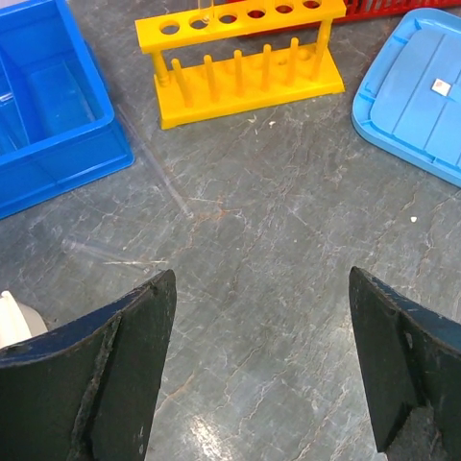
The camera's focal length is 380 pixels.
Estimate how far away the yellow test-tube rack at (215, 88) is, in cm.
45.6
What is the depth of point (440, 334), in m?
0.084
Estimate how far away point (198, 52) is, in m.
0.505
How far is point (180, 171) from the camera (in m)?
0.439
